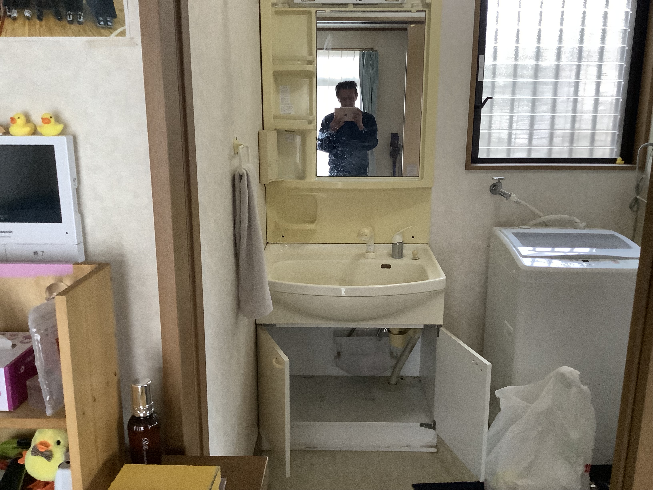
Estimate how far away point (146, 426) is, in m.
1.335
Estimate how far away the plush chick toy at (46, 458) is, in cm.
129.1
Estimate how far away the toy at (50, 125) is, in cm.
123.8
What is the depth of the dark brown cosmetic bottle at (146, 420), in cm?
137.1
